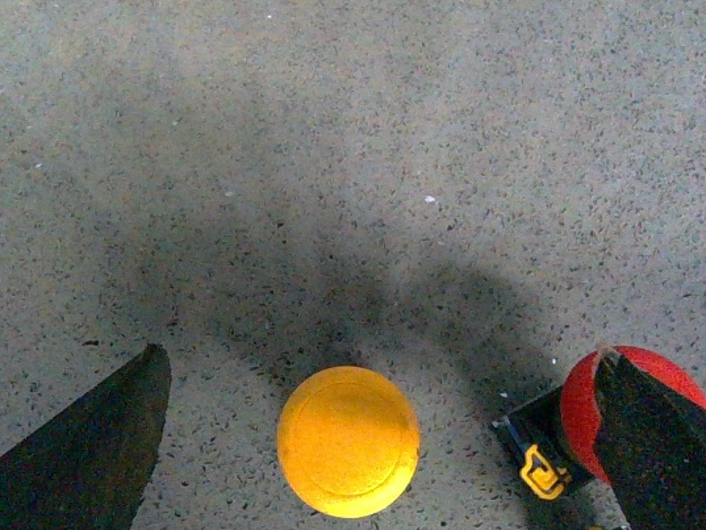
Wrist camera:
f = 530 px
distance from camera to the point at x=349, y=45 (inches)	11.9
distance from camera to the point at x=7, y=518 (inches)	2.3
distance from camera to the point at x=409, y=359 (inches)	8.7
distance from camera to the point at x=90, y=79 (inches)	11.7
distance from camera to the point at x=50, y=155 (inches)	10.8
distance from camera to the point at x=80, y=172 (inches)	10.6
